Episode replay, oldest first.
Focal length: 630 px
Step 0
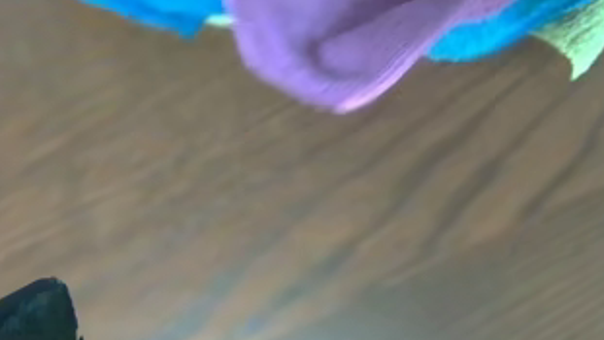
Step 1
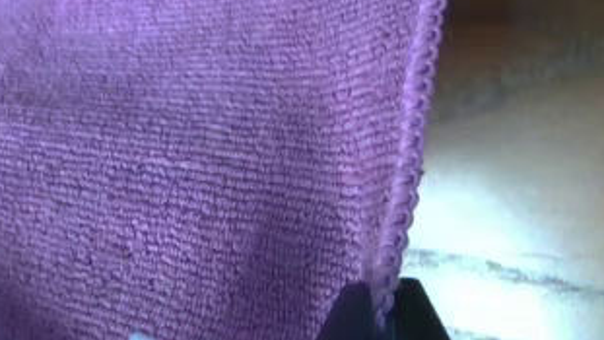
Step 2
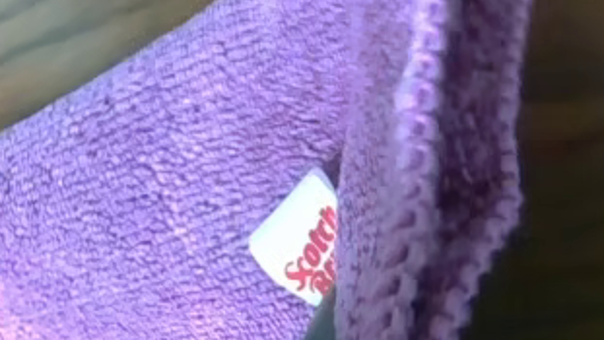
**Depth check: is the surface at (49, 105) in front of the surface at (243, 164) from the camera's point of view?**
No

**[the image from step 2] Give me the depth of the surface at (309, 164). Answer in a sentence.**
Looking through the camera, the surface at (309, 164) is about 11.4 centimeters away.

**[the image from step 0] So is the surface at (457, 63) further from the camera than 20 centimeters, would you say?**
Yes

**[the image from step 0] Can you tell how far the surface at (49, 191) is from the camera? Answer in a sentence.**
From the lens, the surface at (49, 191) is about 29.5 centimeters away.

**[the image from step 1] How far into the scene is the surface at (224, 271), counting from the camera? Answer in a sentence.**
In camera coordinates, the surface at (224, 271) has a depth of 15.3 centimeters.

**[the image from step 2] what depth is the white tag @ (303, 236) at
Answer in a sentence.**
The camera is separated from the white tag @ (303, 236) by 11.5 centimeters.

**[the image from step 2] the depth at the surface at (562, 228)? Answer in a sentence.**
Measured from the camera, the surface at (562, 228) is 9.1 centimeters away.

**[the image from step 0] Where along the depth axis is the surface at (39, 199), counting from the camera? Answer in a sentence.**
The estimated depth of the surface at (39, 199) from the camera is 29.5 centimeters.

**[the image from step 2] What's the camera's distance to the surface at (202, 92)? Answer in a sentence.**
The depth of the surface at (202, 92) is 12.6 centimeters.

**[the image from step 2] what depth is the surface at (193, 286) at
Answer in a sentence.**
From the lens, the surface at (193, 286) is about 13.0 centimeters away.

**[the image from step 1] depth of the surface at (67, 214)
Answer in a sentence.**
The surface at (67, 214) sits 18.0 centimeters from the camera.

